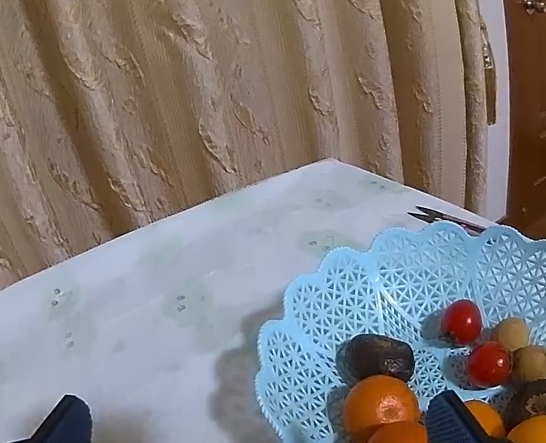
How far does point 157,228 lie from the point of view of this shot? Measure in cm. 45.7
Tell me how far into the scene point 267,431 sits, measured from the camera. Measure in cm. 22.2
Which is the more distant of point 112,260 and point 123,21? point 123,21
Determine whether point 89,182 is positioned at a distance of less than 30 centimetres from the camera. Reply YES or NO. NO
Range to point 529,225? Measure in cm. 163.5
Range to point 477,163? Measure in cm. 93.9
